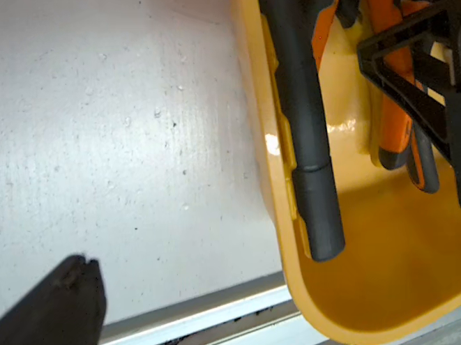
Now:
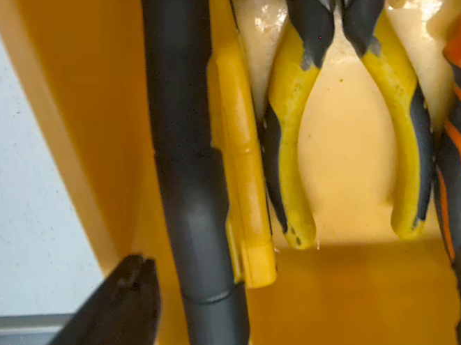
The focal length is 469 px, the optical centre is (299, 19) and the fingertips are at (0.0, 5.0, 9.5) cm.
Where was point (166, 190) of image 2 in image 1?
[282, 91]
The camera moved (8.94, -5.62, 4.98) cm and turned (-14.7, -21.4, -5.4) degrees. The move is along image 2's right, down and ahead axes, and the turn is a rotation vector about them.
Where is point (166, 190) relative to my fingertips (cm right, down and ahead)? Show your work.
Match in image 1: (282, 91)
Lens distortion: small
Corrected for the turn = (282, 91) rotated by (14.7, 21.4, 5.4) degrees = (462, -24)
Disparity in x = 462 - 166 = 296 px
Pixels from centre = 462 - 299 = 163 px
Depth = (focal length * move right - pixels from centre * move ahead) / disparity = (469 * 8.94 - 163 * 4.98) / 296 = (4192.86 - 811.74) / 296 = 3381.12 / 296 = 11.4 cm
Right of the camera ≈ -3.3 cm
Down from the camera ≈ 3.9 cm
Offset = (right, down, depth) - fingertips = (-3.3, 3.9, 11.4) - (0.0, 5.0, 9.5) = (-3.3, -1.1, 1.9) cm
Between the fingers? no
